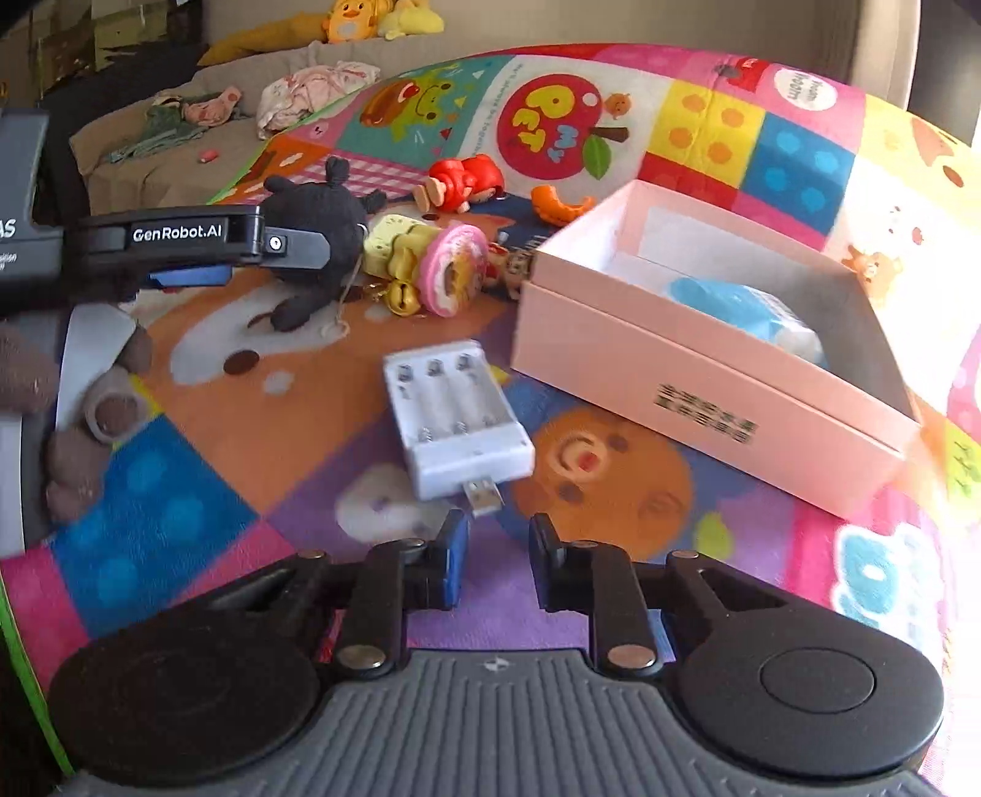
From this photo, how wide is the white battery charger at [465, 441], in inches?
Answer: 1.7 inches
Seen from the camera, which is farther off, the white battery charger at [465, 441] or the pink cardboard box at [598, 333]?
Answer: The pink cardboard box
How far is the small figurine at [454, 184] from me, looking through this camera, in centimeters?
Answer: 36.2 centimeters
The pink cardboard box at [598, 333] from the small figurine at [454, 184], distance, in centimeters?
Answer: 24.5 centimeters
